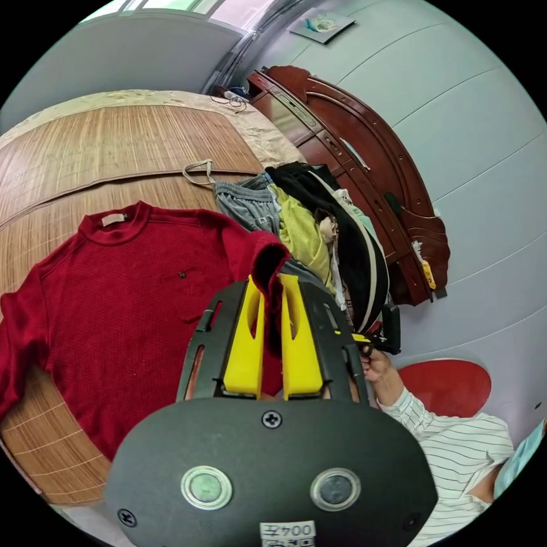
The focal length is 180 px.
Which is farther away in this picture, the point at (370, 256) or the point at (148, 397)?
(a) the point at (370, 256) (b) the point at (148, 397)
Answer: a
Which lies at a shorter distance from the camera: the point at (381, 225) or the point at (134, 368)?
(a) the point at (134, 368) (b) the point at (381, 225)
Answer: a
Tell me which of the point at (163, 176) and the point at (366, 317) is more distant from the lens.
(a) the point at (163, 176) (b) the point at (366, 317)
Answer: b
Report the depth value at the point at (364, 260).
(a) 654 mm (b) 240 mm (c) 396 mm
Answer: a
